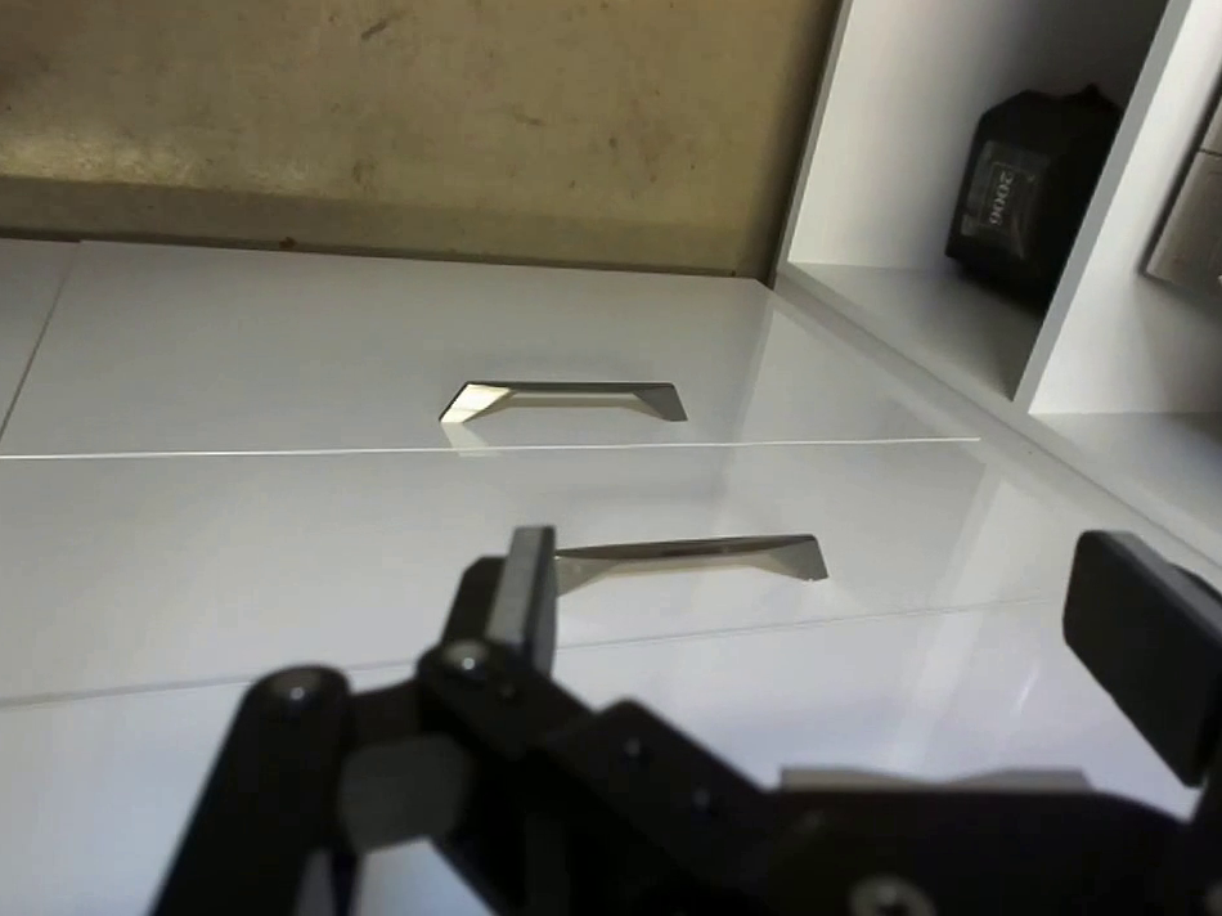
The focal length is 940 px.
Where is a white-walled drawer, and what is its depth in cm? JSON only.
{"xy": [220, 351], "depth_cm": 67.5}
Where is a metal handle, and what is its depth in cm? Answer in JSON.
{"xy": [483, 396], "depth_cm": 63.3}
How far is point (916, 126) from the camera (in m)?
1.01
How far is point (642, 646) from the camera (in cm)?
42.8
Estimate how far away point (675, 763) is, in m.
0.09
